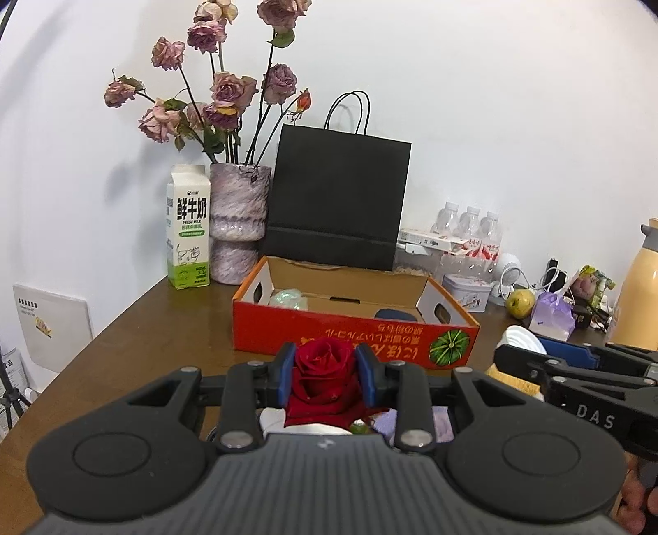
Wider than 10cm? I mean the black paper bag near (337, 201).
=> Yes
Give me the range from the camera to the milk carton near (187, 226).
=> 52.4cm
